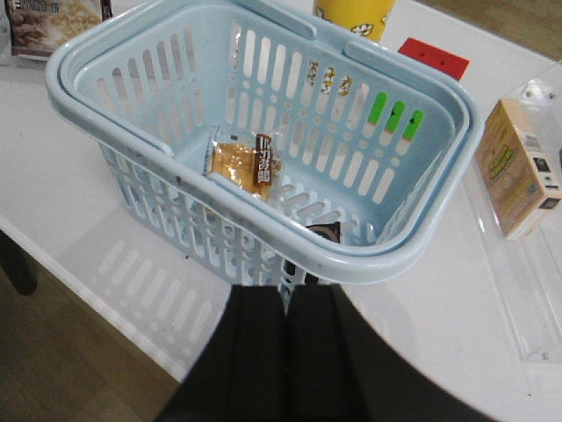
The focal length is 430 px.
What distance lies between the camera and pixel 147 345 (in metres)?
0.396

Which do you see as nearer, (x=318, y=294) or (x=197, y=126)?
(x=318, y=294)

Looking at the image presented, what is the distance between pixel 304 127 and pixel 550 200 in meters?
0.266

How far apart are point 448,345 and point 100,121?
1.221 ft

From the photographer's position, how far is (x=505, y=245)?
510mm

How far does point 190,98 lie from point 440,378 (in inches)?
15.17

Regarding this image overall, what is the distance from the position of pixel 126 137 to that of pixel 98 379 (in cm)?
97.9

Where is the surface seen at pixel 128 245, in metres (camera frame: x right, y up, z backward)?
(-0.157, -0.047, -0.456)

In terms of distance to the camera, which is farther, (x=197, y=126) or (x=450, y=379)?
(x=197, y=126)

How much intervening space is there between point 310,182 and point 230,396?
451mm

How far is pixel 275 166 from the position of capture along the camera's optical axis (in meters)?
0.460

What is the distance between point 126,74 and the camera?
39.1 centimetres

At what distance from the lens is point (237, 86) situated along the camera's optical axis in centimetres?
49.8

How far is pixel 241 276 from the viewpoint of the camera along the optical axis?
39.6 cm

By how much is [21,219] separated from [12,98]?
0.661ft

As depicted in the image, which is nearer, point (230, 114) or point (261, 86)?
point (261, 86)

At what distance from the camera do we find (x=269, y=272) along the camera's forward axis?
1.171 ft

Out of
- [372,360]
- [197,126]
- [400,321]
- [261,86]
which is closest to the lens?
[372,360]

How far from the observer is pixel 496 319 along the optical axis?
17.73 inches

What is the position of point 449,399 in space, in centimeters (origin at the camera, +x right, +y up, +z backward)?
(2.8, -3.3, -7.2)

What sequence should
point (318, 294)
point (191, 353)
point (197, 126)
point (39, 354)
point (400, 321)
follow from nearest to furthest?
point (318, 294)
point (191, 353)
point (400, 321)
point (197, 126)
point (39, 354)

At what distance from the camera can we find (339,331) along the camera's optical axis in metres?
0.093

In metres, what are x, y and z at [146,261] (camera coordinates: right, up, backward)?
(-0.136, -0.062, -0.447)
